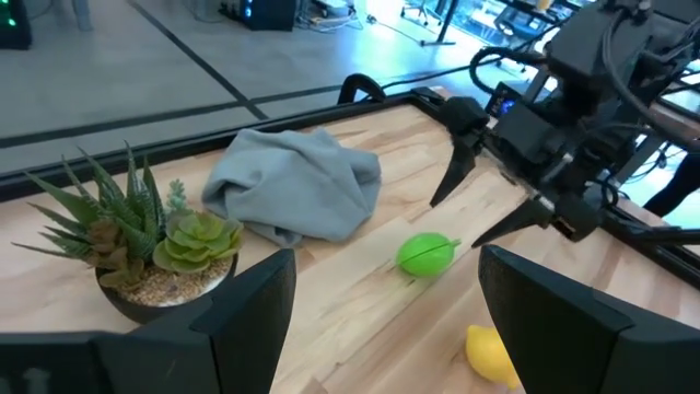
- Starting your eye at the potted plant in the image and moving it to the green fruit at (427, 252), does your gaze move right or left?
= right
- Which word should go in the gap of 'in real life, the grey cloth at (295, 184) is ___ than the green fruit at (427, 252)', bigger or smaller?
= bigger
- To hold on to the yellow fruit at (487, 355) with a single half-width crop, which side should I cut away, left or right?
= left
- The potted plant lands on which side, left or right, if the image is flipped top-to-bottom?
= left
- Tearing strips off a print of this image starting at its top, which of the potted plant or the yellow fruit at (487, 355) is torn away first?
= the potted plant
